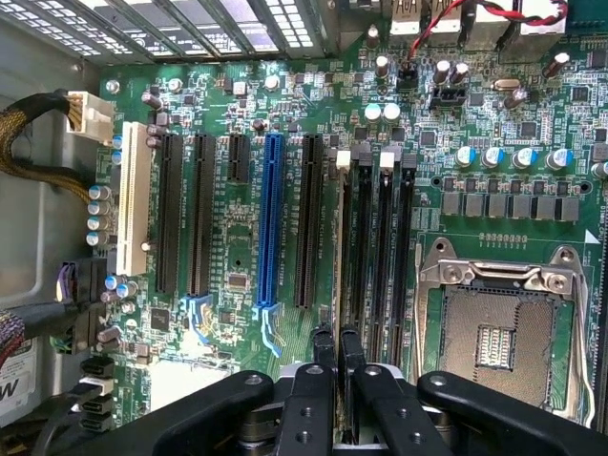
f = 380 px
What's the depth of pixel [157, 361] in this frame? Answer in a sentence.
In this image, the depth of pixel [157, 361] is roughly 8.7 inches.
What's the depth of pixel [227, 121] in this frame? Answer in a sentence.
In this image, the depth of pixel [227, 121] is roughly 8.3 inches.
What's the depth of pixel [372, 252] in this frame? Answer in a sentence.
In this image, the depth of pixel [372, 252] is roughly 7.6 inches.
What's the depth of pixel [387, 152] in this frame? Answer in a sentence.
In this image, the depth of pixel [387, 152] is roughly 7.4 inches.
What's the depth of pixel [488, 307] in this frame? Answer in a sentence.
In this image, the depth of pixel [488, 307] is roughly 7.1 inches.
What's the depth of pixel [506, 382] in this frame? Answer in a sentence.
In this image, the depth of pixel [506, 382] is roughly 7.0 inches.
